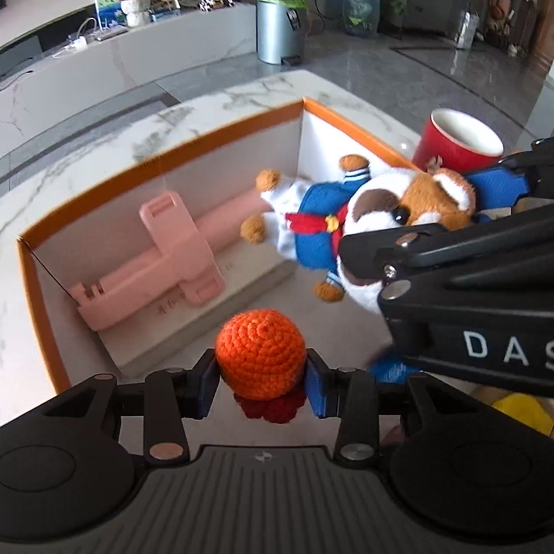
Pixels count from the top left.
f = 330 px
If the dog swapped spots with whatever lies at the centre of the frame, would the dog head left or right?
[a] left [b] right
a
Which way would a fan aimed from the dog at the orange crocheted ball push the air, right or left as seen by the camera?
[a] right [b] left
b
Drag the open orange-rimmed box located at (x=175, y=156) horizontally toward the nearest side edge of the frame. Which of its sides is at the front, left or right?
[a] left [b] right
a
